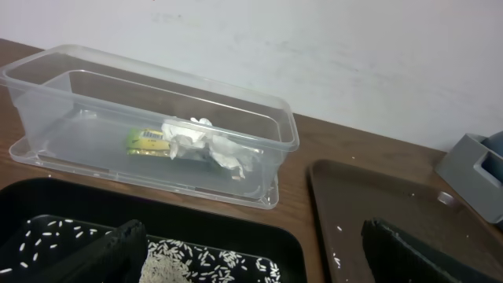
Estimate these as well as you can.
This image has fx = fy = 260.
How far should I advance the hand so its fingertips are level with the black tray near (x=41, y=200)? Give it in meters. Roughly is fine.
0.12
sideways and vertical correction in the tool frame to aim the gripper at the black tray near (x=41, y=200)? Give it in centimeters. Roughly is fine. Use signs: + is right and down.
-20, 8
